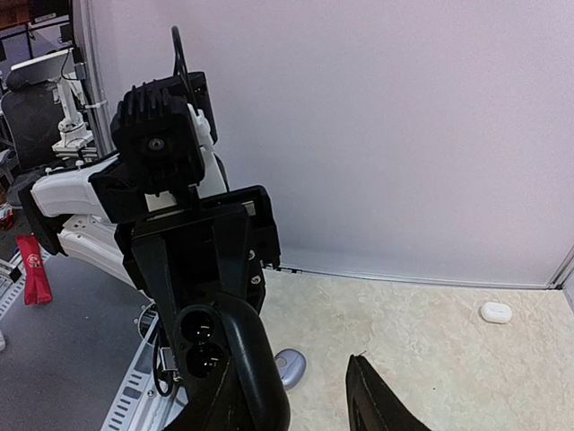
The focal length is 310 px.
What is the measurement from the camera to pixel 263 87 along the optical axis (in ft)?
1.40

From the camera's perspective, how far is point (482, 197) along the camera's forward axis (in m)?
0.46

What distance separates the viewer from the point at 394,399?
0.213 ft

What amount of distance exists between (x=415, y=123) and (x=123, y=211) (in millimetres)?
401

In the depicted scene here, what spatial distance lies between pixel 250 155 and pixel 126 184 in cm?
26.6

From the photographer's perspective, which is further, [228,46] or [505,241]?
[505,241]

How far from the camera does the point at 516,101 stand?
0.36 meters

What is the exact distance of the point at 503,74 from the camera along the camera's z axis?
1.118ft

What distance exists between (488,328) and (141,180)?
1.872 ft

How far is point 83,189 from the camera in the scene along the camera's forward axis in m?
0.29

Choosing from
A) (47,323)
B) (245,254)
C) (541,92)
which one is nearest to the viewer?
(245,254)

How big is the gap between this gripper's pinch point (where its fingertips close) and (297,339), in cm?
37.7

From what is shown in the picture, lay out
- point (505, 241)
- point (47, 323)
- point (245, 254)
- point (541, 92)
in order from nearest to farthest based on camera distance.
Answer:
point (245, 254) < point (541, 92) < point (47, 323) < point (505, 241)

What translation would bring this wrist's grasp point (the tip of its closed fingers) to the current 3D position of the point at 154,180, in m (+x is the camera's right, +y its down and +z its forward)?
(-0.066, -0.069, 0.046)

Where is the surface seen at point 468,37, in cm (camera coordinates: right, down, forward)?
(25.0, -24.4, 32.4)

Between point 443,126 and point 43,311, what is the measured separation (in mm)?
770

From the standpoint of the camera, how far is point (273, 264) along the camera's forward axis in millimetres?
214

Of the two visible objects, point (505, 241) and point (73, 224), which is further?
point (505, 241)

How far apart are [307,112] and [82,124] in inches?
39.33

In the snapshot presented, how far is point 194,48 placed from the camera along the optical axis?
40.0cm

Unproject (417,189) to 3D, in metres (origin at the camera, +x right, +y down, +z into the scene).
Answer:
(0.215, -0.042, 0.478)

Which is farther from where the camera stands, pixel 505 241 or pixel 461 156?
pixel 505 241

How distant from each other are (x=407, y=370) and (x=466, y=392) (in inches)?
4.14

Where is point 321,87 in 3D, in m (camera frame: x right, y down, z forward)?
(0.047, -0.181, 0.411)

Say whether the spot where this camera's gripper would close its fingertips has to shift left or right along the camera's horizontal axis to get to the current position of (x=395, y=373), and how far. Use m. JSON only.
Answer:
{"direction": "right", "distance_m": 0.158}

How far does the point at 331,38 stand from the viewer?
36.7 cm

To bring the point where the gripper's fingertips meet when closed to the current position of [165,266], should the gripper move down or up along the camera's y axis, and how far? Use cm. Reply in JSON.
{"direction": "up", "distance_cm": 2.6}
